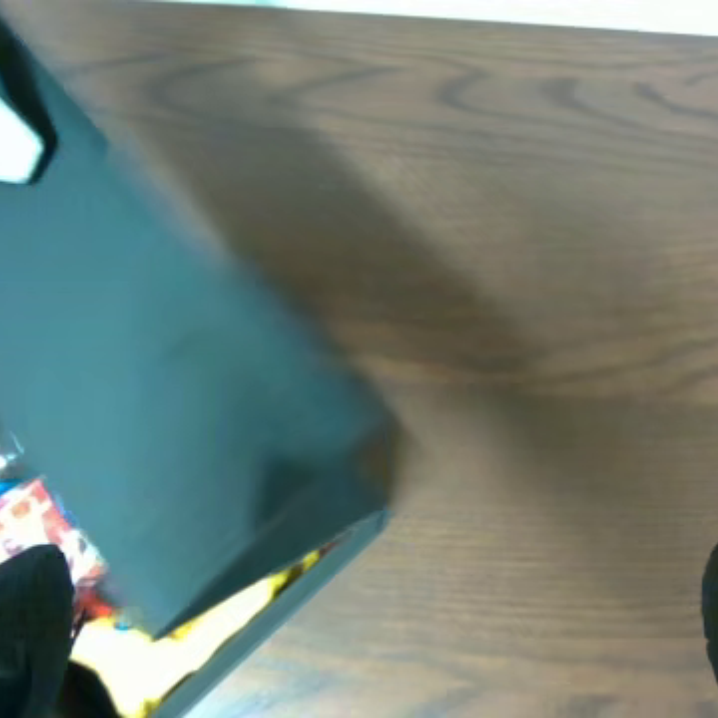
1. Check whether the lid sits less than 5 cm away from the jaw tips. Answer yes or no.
No.
